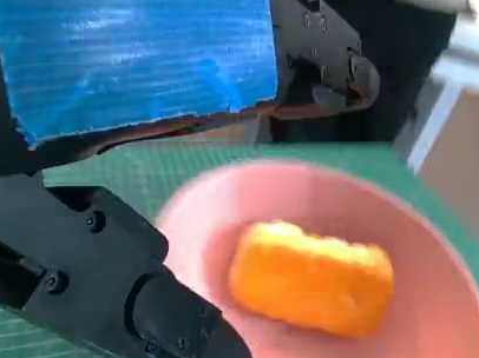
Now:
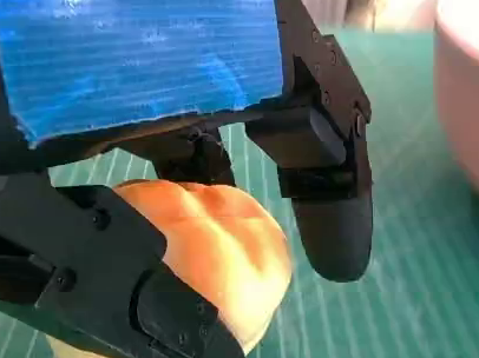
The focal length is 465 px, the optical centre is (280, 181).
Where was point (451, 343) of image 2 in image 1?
out of view
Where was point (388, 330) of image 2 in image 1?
out of view
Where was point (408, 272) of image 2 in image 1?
out of view
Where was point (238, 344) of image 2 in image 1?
on the gripper
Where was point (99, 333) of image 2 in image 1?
on the gripper
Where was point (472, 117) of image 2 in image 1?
hidden
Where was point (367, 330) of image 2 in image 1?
out of view
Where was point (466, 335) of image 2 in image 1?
out of view
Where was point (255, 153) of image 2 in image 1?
out of view
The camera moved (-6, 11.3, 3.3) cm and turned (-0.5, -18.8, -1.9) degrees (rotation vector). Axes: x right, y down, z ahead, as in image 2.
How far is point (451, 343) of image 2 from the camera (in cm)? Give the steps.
Match in image 1: out of view, so can't triangulate
Depth by eye ≈ 19.0 cm
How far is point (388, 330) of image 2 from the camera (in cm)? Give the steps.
Match in image 1: out of view, so can't triangulate
Depth by eye ≈ 19.3 cm
